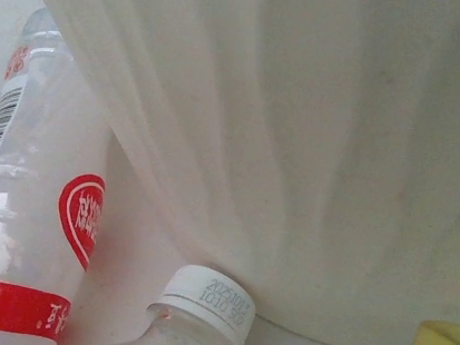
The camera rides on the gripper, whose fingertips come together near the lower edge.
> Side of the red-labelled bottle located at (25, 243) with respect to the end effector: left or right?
left
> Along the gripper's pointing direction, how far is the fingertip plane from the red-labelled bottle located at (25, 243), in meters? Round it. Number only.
0.05
